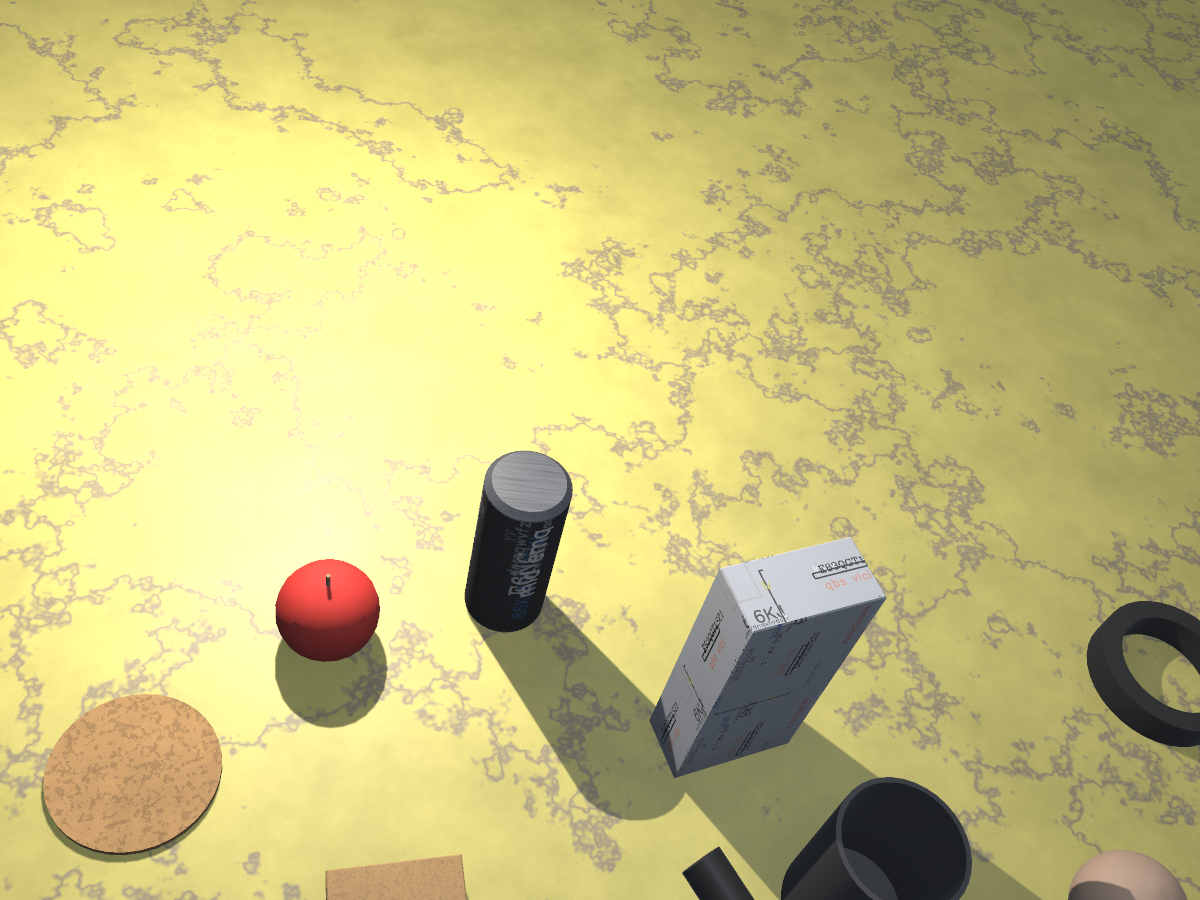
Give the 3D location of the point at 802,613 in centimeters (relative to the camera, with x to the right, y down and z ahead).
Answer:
(10.6, 8.5, 62.2)

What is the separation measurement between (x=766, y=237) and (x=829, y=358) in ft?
0.51

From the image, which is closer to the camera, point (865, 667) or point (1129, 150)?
point (865, 667)

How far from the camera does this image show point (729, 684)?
0.65m

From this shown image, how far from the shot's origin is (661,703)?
29.23 inches

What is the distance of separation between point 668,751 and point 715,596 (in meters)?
0.15

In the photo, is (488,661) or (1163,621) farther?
(1163,621)

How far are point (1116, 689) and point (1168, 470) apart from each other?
260mm

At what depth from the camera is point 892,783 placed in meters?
0.66

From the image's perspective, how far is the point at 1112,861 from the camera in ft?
2.31

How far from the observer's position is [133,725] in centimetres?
70.1

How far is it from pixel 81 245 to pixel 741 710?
0.64 meters

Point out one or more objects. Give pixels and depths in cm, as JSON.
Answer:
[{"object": "coaster", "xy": [132, 774], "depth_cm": 68.3}, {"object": "can", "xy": [516, 539], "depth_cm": 70.4}]

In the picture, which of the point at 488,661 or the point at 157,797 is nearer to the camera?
the point at 157,797

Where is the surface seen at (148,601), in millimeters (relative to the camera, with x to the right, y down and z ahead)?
(-287, 96, 758)

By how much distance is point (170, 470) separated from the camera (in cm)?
82.3

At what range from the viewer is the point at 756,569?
2.083 ft

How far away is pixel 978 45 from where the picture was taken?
4.604 feet
